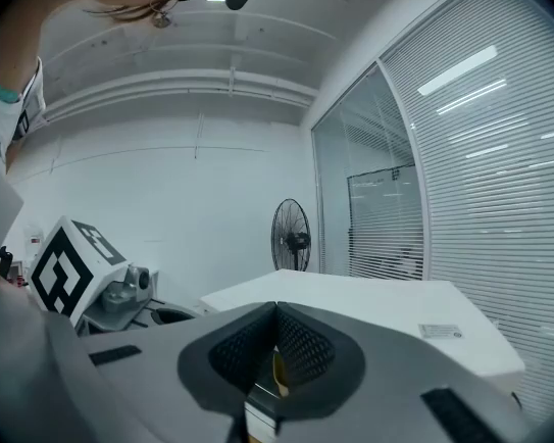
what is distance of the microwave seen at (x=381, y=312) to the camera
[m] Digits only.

0.16

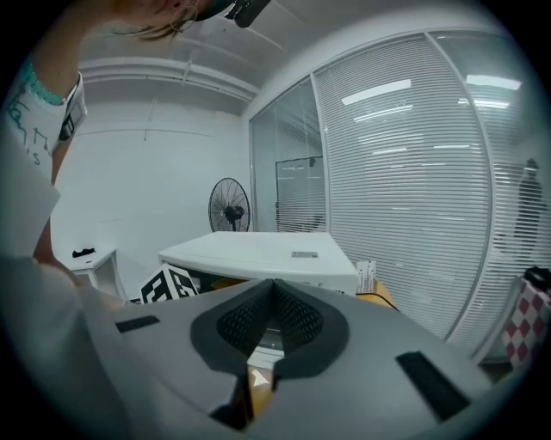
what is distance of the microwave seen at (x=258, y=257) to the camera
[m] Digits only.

0.24

